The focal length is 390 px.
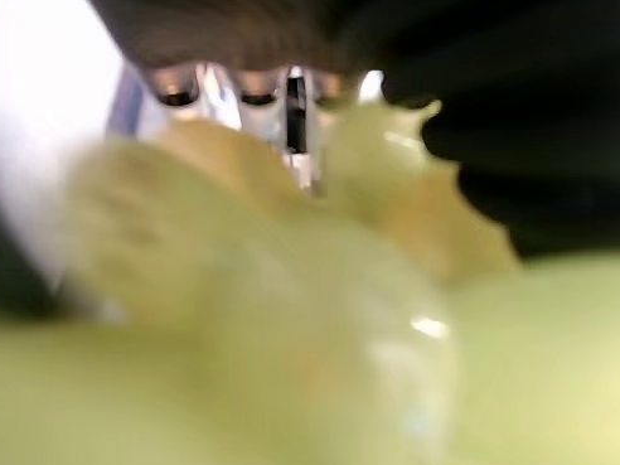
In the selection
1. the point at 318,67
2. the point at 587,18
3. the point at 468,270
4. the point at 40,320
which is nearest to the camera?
the point at 587,18

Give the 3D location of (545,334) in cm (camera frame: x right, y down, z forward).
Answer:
(4.8, 2.1, 7.8)

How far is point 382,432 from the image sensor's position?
0.064 metres

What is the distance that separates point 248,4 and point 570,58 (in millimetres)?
85

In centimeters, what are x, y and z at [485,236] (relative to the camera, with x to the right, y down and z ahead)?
(4.7, 0.1, 10.4)

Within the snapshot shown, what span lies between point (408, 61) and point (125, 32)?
0.322 ft

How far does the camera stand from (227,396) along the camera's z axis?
0.065 m

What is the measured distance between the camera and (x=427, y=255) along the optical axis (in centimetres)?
10.8

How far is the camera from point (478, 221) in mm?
105

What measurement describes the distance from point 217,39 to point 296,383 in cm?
10.4

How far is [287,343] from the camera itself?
70 millimetres

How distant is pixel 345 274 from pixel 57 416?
0.051m

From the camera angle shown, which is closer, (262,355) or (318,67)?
(262,355)

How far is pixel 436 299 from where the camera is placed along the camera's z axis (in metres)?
0.081

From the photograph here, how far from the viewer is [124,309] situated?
0.254ft

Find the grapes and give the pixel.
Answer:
(282, 376)

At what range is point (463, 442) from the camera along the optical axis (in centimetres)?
7.9

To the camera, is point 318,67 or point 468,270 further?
point 318,67
